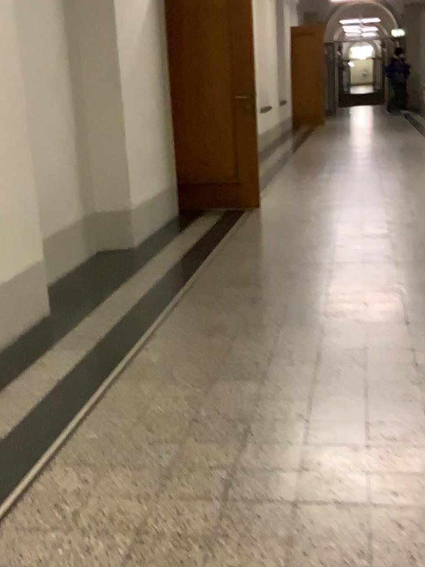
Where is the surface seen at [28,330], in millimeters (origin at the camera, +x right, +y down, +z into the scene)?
(-926, 237, 4279)

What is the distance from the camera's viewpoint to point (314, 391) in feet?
10.7

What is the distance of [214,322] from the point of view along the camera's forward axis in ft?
13.8

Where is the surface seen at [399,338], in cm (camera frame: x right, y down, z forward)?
(83, 25, 381)

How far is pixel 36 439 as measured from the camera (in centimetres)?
296

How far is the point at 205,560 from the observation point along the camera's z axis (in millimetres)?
2116

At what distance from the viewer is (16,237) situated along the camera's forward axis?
4195 mm

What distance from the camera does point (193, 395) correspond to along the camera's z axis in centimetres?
330

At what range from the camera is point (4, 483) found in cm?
260

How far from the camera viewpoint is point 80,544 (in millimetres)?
2227

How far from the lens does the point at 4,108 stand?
13.3 ft

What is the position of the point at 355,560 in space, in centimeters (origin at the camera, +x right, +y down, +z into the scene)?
(35, 68, 209)
